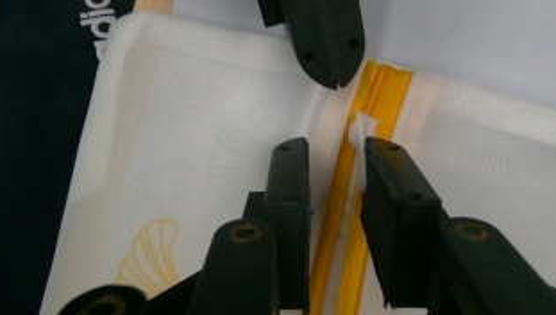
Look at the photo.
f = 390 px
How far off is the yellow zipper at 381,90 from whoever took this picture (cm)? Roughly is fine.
11 cm

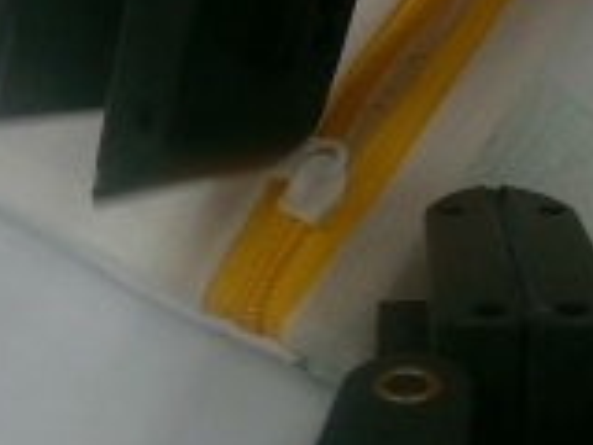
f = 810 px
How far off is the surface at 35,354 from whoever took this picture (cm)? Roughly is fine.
12 cm

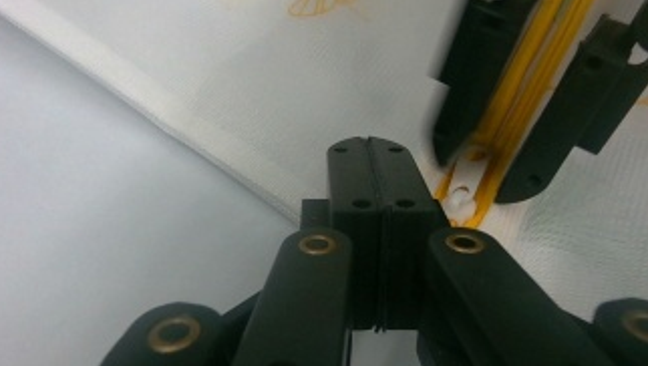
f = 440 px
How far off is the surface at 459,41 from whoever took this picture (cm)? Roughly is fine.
9 cm

